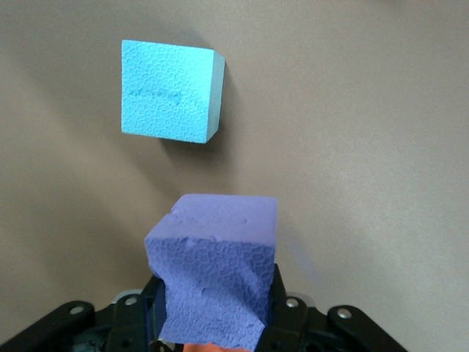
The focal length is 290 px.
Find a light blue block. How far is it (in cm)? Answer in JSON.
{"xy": [169, 89], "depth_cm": 18.3}
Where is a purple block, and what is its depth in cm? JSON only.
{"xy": [215, 270], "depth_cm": 12.6}
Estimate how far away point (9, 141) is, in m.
0.267
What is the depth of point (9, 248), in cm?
30.4
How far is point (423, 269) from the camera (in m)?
0.274
